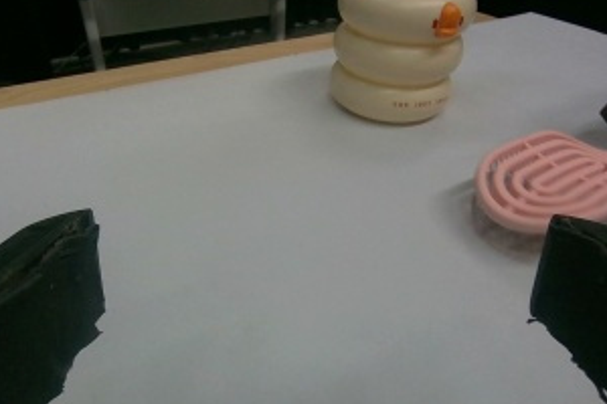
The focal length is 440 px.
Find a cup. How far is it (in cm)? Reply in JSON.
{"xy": [397, 45], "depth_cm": 31.9}
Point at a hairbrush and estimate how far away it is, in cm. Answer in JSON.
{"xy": [561, 172], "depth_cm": 25.4}
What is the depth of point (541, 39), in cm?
53.4
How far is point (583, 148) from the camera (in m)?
0.279
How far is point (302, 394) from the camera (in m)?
0.181
